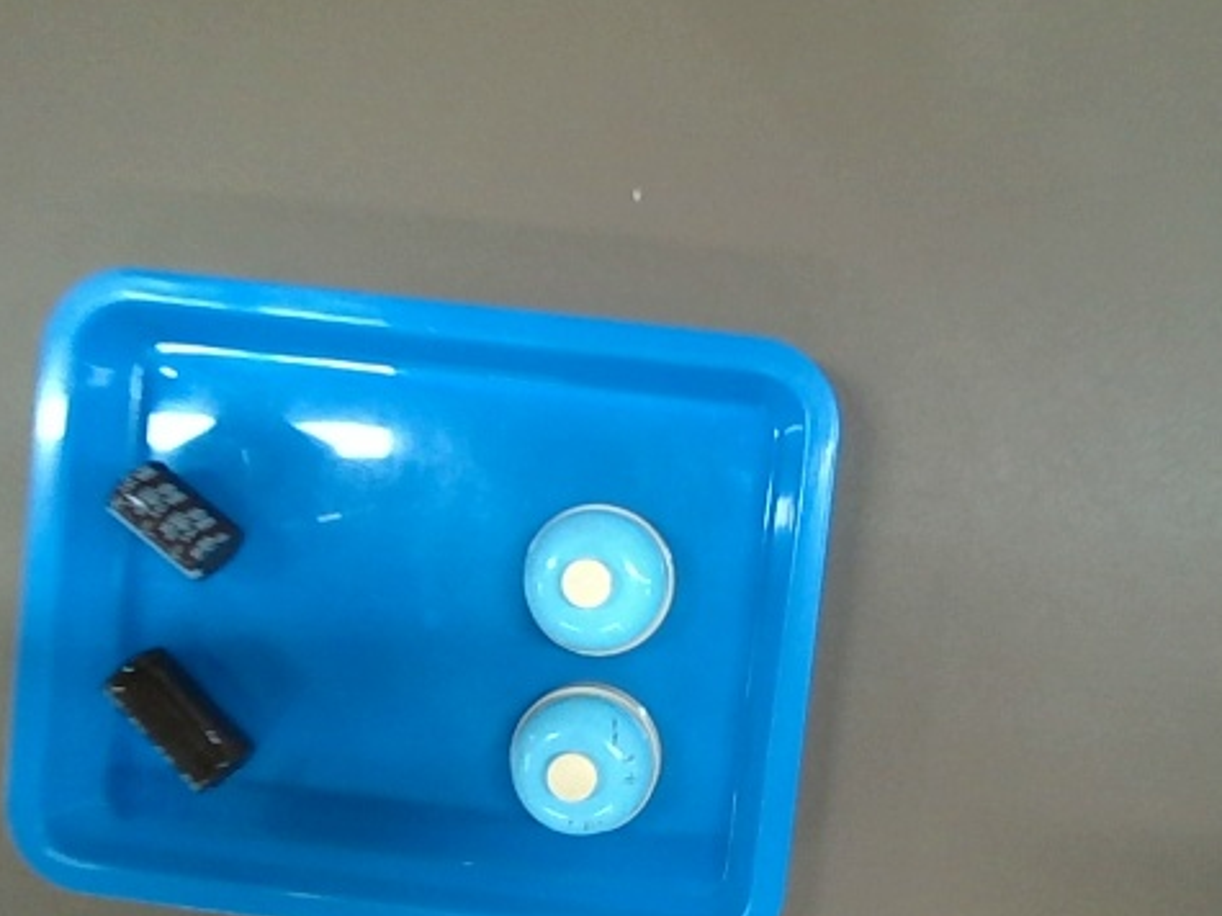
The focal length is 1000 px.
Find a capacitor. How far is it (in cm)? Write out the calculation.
Pixel: (176, 523)
Opposite edges: (124, 480), (224, 562)
Size in the image = sqrt((224 - 124)^2 + (562 - 480)^2) = 129 px
Physical size ≈ 5.1 cm
Depth = focal length * physical size / size in the image = 1000 * 5.1 / 129 = 39.5 cm
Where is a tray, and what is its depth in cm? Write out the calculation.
Pixel: (405, 312)
Opposite edges: (25, 575), (812, 665)
Size in the image = sqrt((812 - 25)^2 + (665 - 575)^2) = 792 px
Physical size ≈ 32.4 cm
Depth = focal length * physical size / size in the image = 1000 * 32.4 / 792 = 40.9 cm
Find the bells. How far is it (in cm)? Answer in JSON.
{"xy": [595, 580], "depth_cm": 39.1}
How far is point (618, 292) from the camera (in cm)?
42.9
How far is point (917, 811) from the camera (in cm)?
43.9
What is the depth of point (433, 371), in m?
0.431
